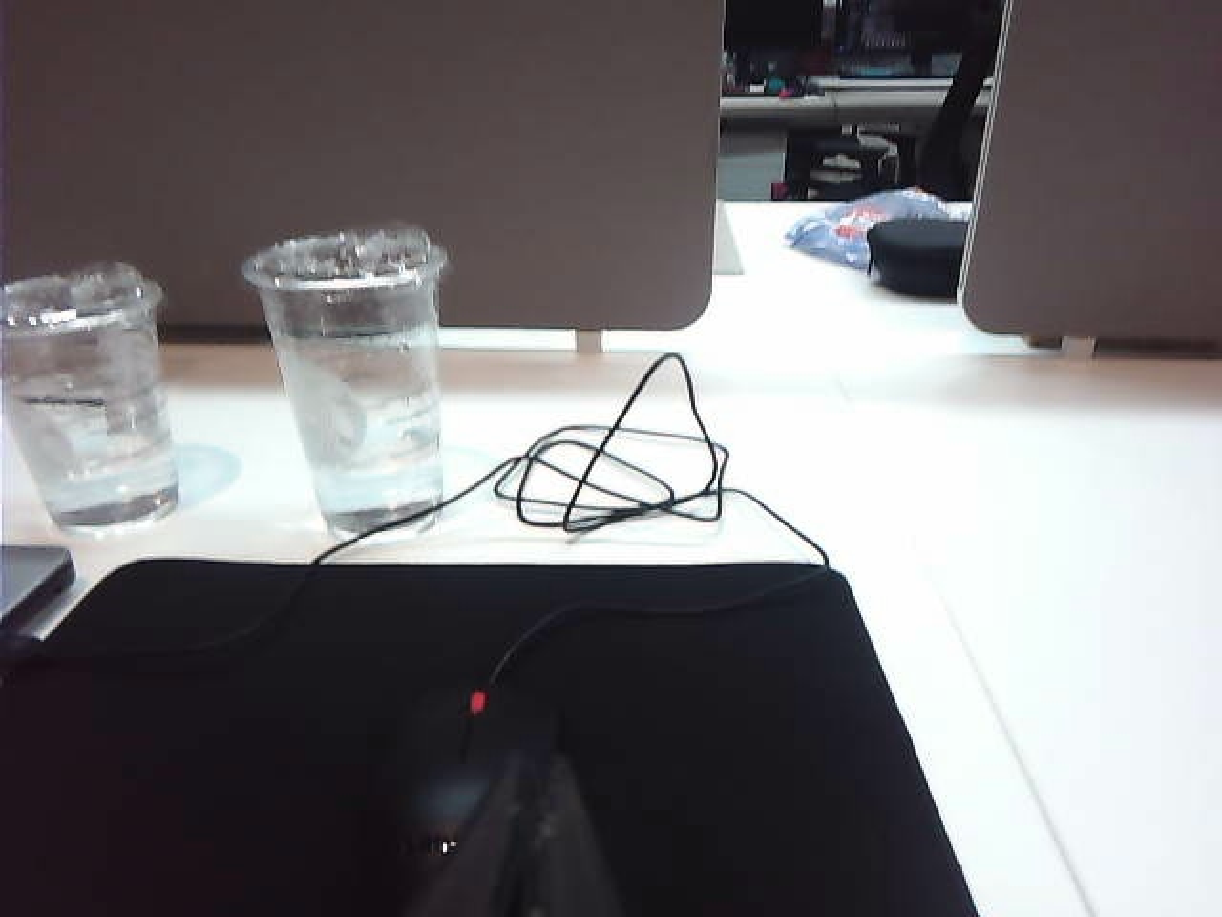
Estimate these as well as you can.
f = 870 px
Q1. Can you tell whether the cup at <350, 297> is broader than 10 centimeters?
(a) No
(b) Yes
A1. (a) No

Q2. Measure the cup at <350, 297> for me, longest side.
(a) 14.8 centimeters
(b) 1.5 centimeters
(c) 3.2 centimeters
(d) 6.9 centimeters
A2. (a) 14.8 centimeters

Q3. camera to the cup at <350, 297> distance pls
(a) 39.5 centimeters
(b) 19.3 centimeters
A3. (a) 39.5 centimeters

